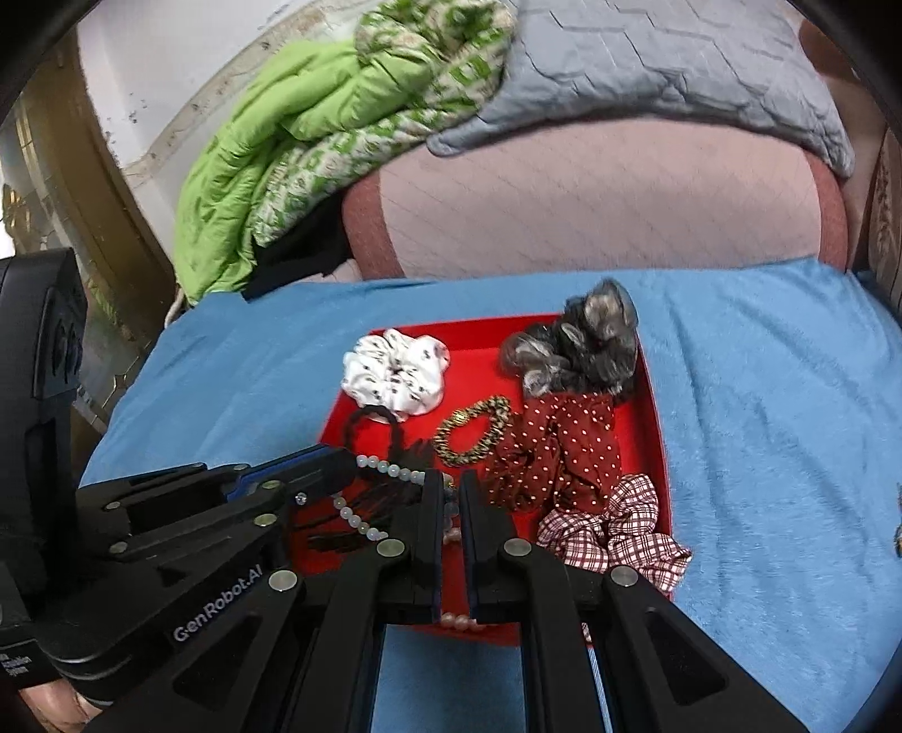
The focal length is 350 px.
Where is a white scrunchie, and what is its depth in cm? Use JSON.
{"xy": [393, 370], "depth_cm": 26.6}
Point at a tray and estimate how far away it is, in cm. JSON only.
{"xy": [474, 375], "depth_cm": 28.9}
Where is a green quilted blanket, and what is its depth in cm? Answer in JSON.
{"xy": [327, 113], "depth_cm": 35.4}
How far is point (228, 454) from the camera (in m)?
0.31
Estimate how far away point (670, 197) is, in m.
0.29
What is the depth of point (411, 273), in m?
0.46
